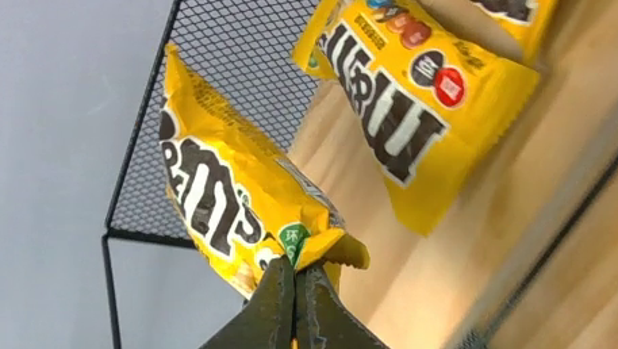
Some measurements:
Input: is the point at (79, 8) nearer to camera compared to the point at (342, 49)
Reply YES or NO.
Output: NO
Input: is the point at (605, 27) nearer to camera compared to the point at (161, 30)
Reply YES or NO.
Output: YES
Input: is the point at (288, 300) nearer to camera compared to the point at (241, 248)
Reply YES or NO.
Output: YES
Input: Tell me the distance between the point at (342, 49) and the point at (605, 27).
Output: About 3.7 inches
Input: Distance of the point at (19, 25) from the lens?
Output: About 20.4 inches
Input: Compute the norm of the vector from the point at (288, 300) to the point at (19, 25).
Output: About 19.9 inches
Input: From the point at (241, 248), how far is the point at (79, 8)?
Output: About 18.2 inches
